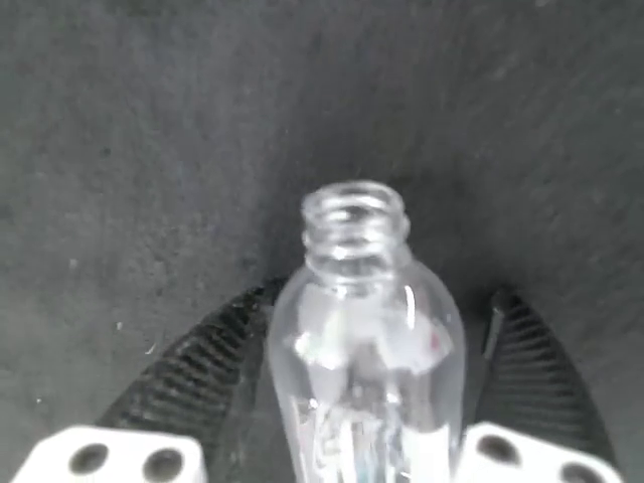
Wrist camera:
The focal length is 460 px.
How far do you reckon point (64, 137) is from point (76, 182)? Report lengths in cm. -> approximately 1.0 centimetres
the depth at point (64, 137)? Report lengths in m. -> approximately 0.096 metres
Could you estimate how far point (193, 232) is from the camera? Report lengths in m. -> approximately 0.106 metres
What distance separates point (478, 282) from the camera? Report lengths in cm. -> approximately 10.7 centimetres
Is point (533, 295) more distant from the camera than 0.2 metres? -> no
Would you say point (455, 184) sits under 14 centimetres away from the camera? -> yes
